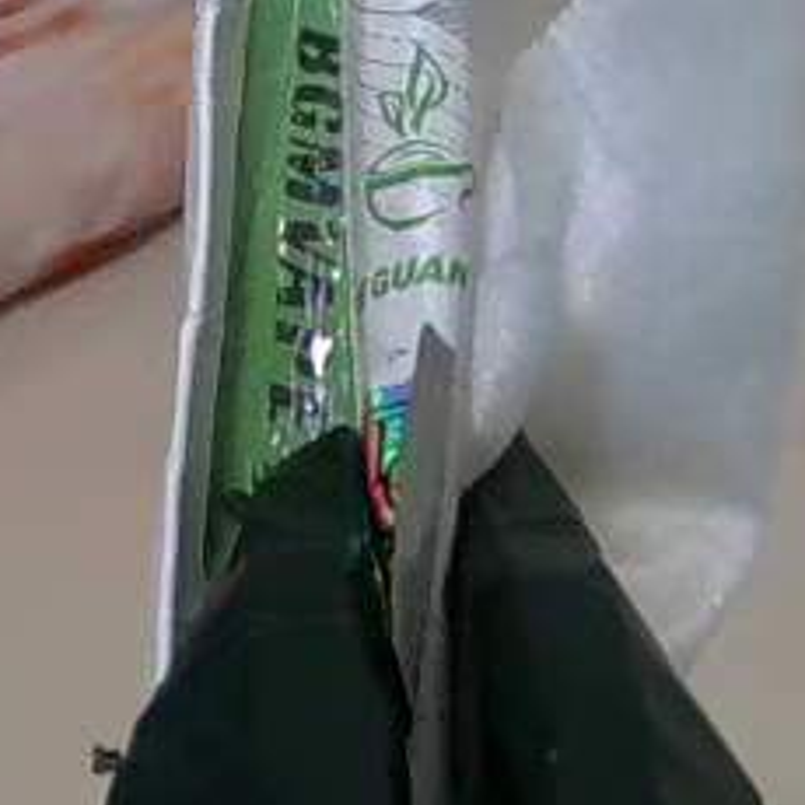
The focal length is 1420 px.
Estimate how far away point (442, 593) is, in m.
0.083
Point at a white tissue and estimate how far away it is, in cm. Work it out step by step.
Position in the image: (649, 169)
Opposite edges: (490, 206), (800, 237)
Size in the image = sqrt((800 - 490)**2 + (237 - 206)**2) = 312 px
True size ~ 2.0 cm
Distance = focal length * true size / size in the image = 1420 * 2.0 / 312 = 9.1 cm
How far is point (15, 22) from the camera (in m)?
0.908
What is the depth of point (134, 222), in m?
0.901
